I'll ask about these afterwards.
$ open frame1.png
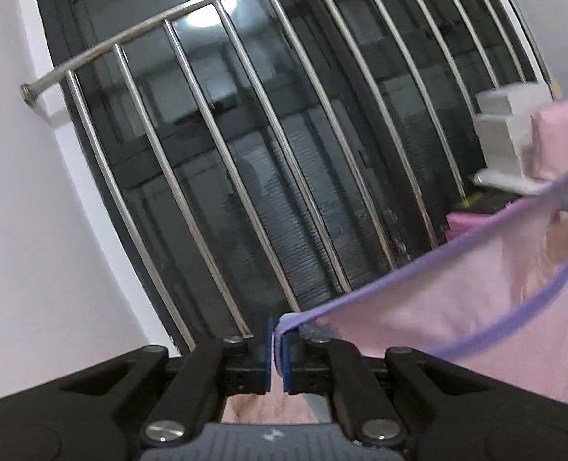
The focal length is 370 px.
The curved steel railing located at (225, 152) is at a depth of 81.2 centimetres.
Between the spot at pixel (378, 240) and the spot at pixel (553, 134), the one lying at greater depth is the spot at pixel (378, 240).
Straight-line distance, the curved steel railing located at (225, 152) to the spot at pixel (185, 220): 17.7 centimetres.
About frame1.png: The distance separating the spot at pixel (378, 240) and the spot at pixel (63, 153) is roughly 87.6 centimetres.
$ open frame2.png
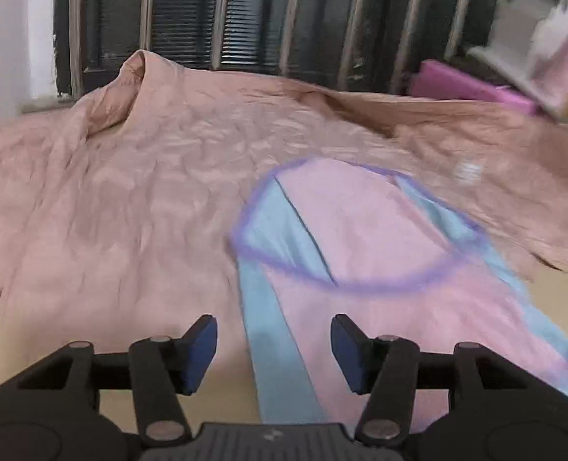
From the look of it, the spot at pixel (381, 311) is 27.2 centimetres from the camera.
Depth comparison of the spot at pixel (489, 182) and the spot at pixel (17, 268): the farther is the spot at pixel (489, 182).
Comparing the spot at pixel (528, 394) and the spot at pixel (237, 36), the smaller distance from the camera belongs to the spot at pixel (528, 394).
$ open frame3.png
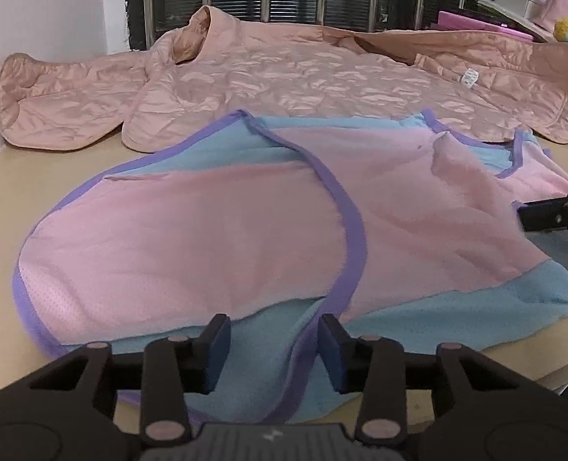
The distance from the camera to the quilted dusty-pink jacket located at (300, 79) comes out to 51.3 centimetres.
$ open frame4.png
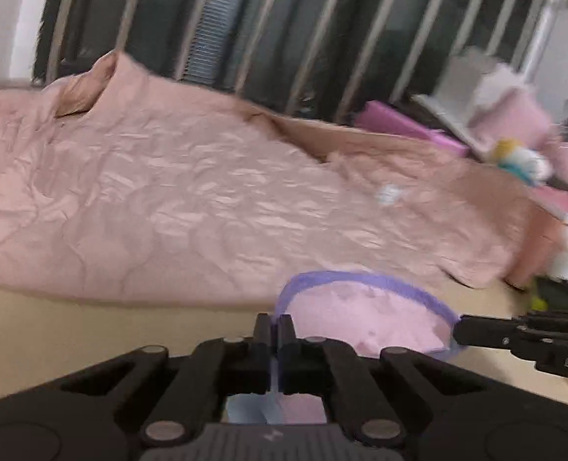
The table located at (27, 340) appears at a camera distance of 18.3 centimetres.
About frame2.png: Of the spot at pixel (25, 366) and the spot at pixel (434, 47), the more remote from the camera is the spot at pixel (434, 47).
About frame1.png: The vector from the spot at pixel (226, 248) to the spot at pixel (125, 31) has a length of 59.4 centimetres.
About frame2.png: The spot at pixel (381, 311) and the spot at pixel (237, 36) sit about 63.2 centimetres from each other.
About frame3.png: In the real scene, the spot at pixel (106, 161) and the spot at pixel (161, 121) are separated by 7.4 centimetres, point to point.
